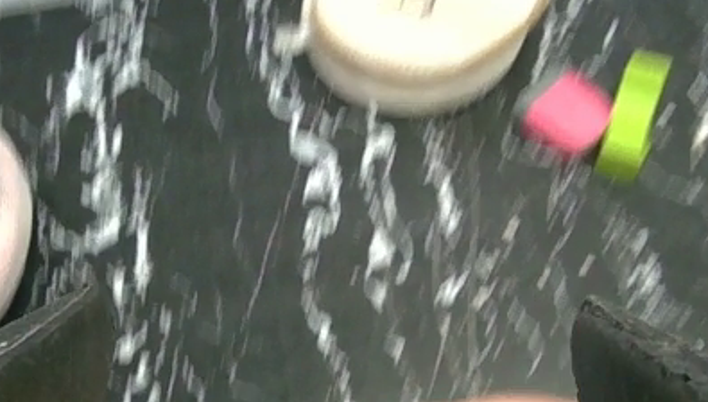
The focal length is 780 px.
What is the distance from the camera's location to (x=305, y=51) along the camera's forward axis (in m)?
0.546

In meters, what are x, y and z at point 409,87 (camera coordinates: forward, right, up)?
(0.495, 0.035, 0.072)

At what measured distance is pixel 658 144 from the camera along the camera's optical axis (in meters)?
0.499

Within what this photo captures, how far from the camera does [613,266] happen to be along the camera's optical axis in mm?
458

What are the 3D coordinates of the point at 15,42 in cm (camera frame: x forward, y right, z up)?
(56.3, -24.7, 11.6)

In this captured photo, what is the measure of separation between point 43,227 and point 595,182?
348 mm

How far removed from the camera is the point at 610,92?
520mm

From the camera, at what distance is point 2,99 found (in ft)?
1.763

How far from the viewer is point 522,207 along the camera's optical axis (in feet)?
1.574

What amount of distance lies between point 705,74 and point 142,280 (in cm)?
39.3

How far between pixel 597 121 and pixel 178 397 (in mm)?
302

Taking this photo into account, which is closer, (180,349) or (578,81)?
(180,349)

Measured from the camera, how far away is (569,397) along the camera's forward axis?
42.1 cm

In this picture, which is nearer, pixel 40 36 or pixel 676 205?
pixel 676 205

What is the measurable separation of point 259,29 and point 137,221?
169 millimetres

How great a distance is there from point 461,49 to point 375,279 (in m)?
0.152

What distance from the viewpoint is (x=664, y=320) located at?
441 millimetres

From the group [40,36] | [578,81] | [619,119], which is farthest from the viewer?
[40,36]

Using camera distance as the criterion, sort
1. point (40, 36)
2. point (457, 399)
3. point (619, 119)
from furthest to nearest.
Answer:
point (40, 36) → point (619, 119) → point (457, 399)

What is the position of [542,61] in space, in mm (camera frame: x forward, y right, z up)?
(534, 129, 95)

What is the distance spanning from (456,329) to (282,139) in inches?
6.69

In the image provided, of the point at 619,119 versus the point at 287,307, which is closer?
the point at 287,307

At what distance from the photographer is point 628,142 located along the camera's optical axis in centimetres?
47.6
